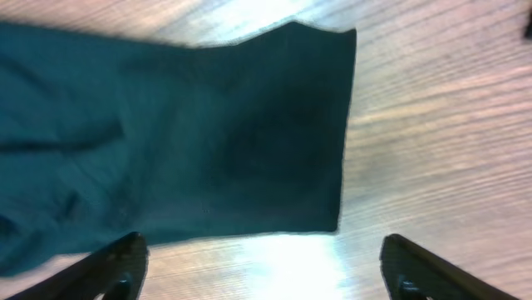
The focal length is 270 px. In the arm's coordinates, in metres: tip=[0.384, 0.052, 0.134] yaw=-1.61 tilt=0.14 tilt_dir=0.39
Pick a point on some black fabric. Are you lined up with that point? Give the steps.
Black fabric: at (172, 142)
Spot straight below the gripper: (274, 140)
Error right in the picture: about -0.091 m
Error up in the picture: about -0.005 m
Picture right, in the arm's axes = (cos(yaw), sin(yaw)) = (cos(-1.61), sin(-1.61)) = (-0.039, -0.999)
Picture up, in the arm's axes = (-sin(yaw), cos(yaw)) = (0.999, -0.039)
Move = error right * picture right + error up * picture up = -0.091 * (-0.039, -0.999) + (-0.005) * (0.999, -0.039) = (-0.001, 0.091) m
Goal = tip + move = (0.384, 0.052) + (-0.001, 0.091) = (0.383, 0.143) m
Distance to move = sqrt((-0.001)^2 + 0.091^2) = 0.091 m
Lined up (within 0.02 m)? 0.091 >= 0.02, so no
